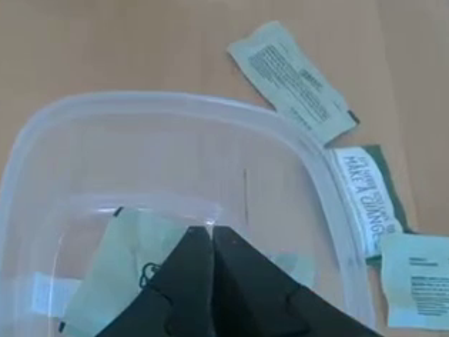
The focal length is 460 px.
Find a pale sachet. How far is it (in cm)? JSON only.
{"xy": [119, 272], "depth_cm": 14.7}
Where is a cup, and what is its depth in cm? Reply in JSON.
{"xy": [119, 154], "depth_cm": 17.0}
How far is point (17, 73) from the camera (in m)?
0.18
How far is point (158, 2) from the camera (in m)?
0.21
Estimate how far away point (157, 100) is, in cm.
18.4
